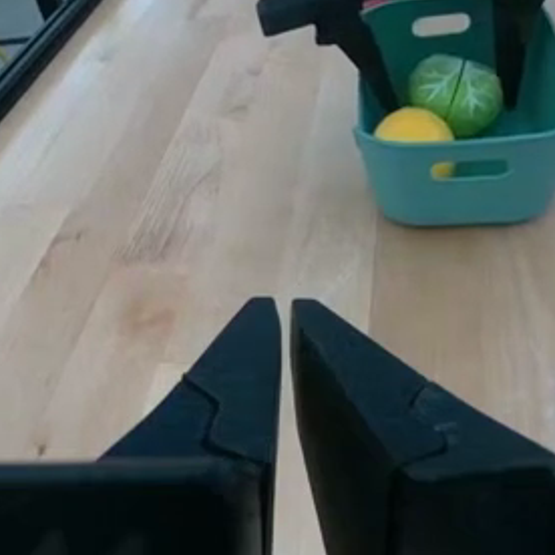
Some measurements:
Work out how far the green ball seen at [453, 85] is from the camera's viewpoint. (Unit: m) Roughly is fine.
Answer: 0.35 m
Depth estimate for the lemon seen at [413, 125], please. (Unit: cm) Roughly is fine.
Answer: 33 cm
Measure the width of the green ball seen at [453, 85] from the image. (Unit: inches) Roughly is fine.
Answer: 2 in
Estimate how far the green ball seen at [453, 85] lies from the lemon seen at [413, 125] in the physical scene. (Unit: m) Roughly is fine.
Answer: 0.04 m
